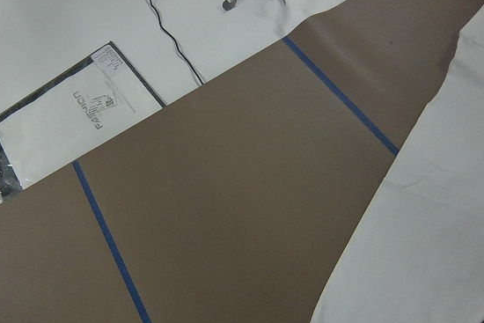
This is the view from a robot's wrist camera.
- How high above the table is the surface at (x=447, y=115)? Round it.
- about 0 centimetres
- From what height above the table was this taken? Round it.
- about 53 centimetres
